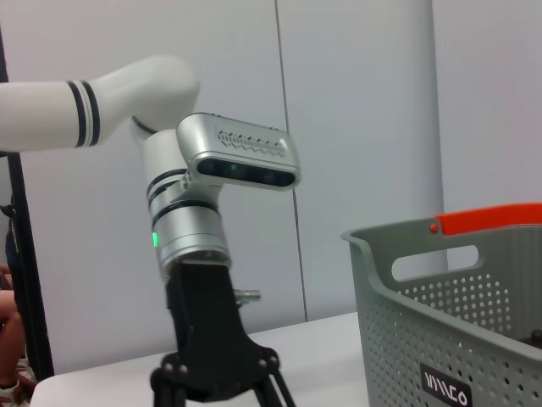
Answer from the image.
- Is the spot at x=71, y=324 nearer to the camera than the spot at x=514, y=281, or the other way round?
= spot at x=514, y=281
- I want the one farther from the camera, the spot at x=262, y=294 or the spot at x=525, y=125.
= spot at x=262, y=294
- Along the viewing direction, how far away is the spot at x=447, y=185 in cm? Round it. Digits only.
= 87
- Checking: how far is the spot at x=262, y=294 from the spot at x=71, y=324 in cm? Round it. Digits only.
= 29
- Next, the distance between the spot at x=447, y=185 and the spot at x=528, y=199. Answer in cm. Round it. Digits only.
= 17
